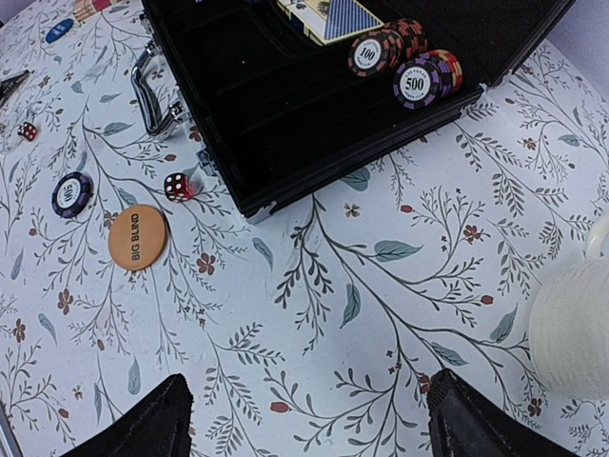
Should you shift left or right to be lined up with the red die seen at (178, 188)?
left
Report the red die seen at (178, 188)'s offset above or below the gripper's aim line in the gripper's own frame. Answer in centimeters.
2.3 cm up
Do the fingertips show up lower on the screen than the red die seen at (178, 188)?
yes
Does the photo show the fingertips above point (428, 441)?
yes
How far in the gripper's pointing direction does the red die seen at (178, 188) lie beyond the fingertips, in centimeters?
13.6 cm
